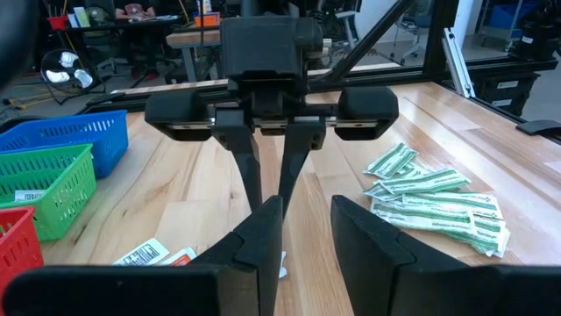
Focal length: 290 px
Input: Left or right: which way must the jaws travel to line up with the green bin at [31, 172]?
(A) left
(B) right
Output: A
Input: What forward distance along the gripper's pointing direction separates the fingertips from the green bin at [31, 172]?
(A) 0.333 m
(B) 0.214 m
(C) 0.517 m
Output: B
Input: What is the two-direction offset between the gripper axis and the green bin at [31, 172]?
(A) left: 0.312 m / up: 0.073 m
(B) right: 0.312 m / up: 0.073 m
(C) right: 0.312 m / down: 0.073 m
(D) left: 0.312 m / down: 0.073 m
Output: D
